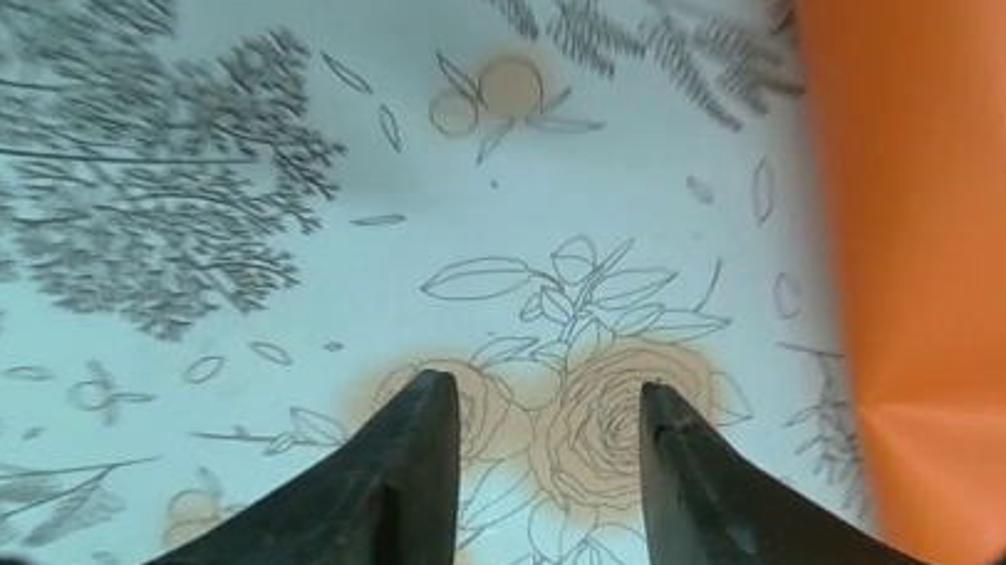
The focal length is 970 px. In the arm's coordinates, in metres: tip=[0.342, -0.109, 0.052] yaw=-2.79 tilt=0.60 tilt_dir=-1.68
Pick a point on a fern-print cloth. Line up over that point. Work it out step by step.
Fern-print cloth: at (253, 48)
Going straight down, the gripper lands at: (485, 304)
Gap right in the picture ≈ -0.038 m
Gap up in the picture ≈ 0.050 m
Picture right, in the arm's axes = (cos(yaw), sin(yaw)) = (cos(-2.79), sin(-2.79)) = (-0.939, -0.344)
Picture up, in the arm's axes = (-sin(yaw), cos(yaw)) = (0.344, -0.939)
Move = gap right · picture right + gap up · picture up = -0.038 · (-0.939, -0.344) + 0.050 · (0.344, -0.939) = (0.053, -0.034) m
Target = tip + move = (0.342, -0.109) + (0.053, -0.034) = (0.395, -0.143) m
Length of the move = √(0.053² + (-0.034)²) = 0.063 m
Lined up to begin with (within 0.02 m)? 0.063 ≥ 0.02, so no
